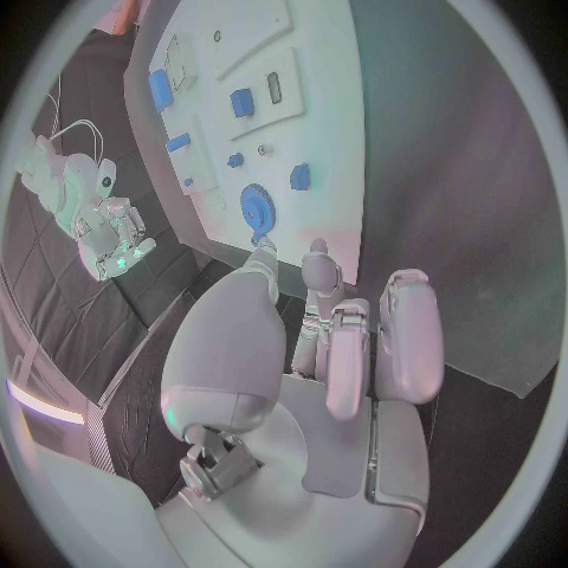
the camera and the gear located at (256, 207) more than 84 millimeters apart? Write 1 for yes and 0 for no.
1
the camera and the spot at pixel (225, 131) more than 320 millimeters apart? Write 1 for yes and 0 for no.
0
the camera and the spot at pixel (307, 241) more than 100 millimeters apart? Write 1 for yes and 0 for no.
1
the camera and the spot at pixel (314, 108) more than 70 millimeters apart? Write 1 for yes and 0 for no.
1
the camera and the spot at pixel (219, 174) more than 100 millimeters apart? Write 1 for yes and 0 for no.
1
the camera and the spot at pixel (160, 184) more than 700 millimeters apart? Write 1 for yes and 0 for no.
0
